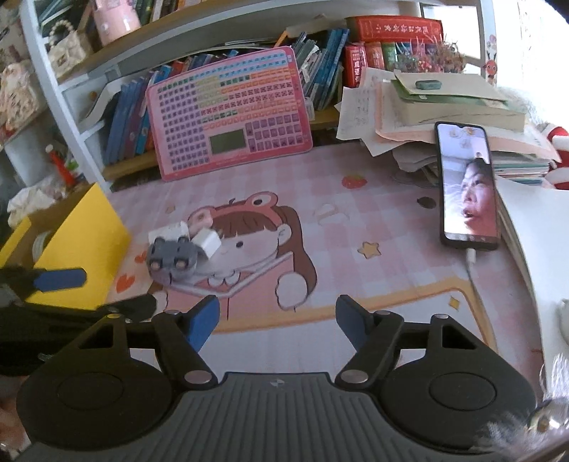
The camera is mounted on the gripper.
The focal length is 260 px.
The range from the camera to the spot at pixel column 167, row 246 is 28.8 centimeters.
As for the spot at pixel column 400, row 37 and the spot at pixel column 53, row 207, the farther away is the spot at pixel column 400, row 37.
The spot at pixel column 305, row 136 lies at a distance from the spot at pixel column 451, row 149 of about 27.2 centimeters.
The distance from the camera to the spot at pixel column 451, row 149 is 25.5 centimeters.
